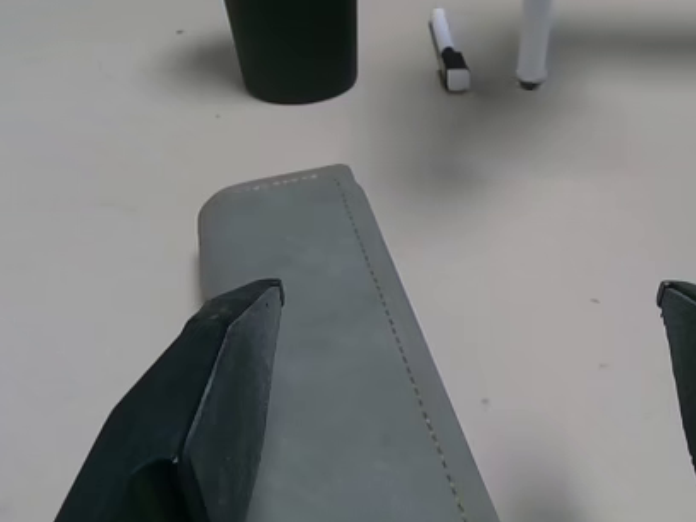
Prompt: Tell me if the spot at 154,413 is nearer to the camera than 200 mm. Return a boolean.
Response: true

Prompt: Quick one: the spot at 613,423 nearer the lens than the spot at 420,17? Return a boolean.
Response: true

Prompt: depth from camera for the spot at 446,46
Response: The spot at 446,46 is at a depth of 374 mm.

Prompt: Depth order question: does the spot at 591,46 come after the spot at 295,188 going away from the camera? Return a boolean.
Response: true

